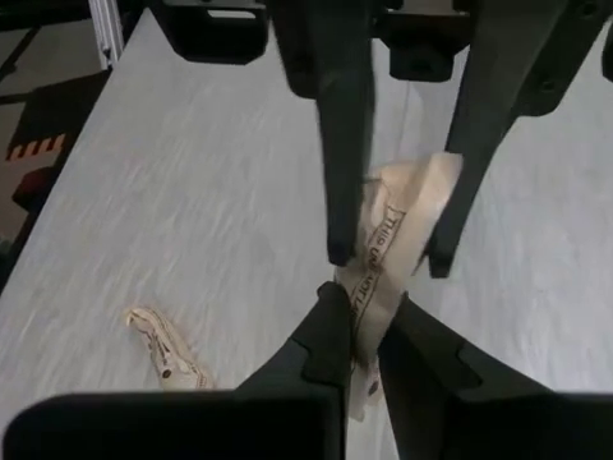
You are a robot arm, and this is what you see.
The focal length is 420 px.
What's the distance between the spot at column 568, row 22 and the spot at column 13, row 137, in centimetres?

228.4cm

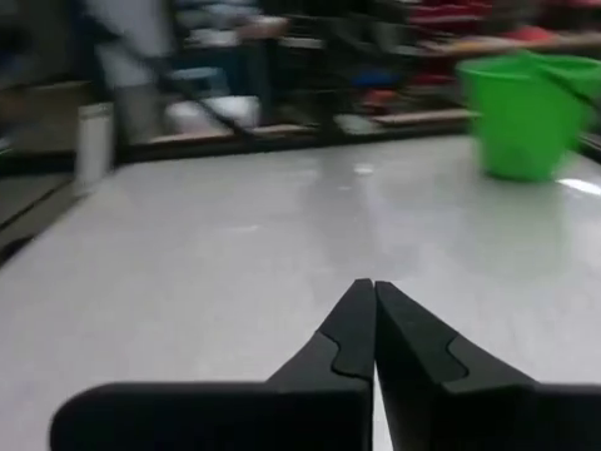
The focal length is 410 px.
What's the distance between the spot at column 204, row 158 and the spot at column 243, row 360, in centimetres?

48.1cm

